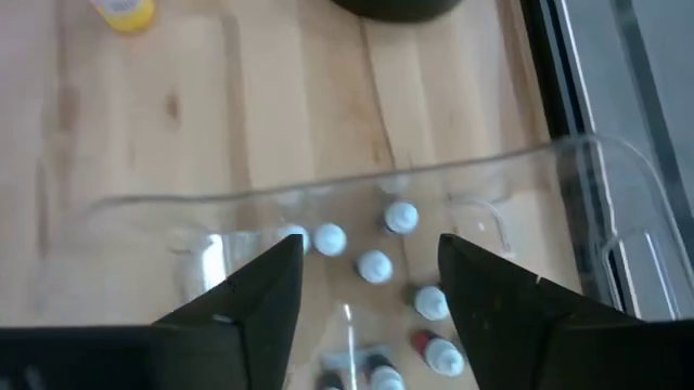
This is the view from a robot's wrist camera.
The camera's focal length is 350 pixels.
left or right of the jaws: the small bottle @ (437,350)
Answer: Right, as far as I can tell.
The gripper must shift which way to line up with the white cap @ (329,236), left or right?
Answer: Confirmed: left.
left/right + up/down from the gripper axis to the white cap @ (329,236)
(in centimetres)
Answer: The gripper should go 2 cm left and 4 cm down.
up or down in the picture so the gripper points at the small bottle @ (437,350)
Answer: Down.
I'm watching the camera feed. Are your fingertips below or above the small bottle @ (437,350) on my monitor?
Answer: The fingertips appear above the small bottle @ (437,350) in the photo.
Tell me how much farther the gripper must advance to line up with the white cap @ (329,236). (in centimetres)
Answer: 8 cm or so.
